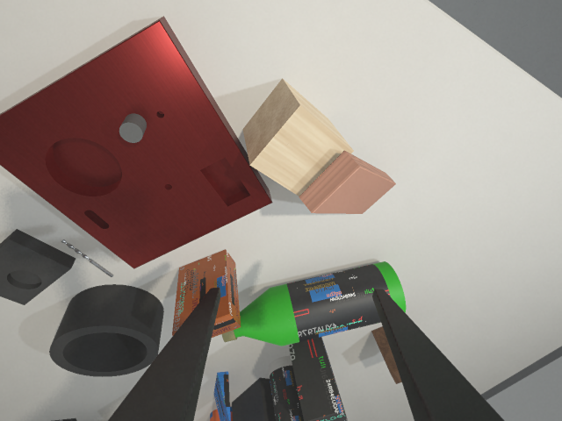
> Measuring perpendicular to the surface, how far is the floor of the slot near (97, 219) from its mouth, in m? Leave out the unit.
0.005
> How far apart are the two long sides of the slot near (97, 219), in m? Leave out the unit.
0.007
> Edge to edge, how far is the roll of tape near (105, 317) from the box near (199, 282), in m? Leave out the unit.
0.047
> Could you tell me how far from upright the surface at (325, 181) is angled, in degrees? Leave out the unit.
34
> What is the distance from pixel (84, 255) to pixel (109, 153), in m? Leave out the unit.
0.118
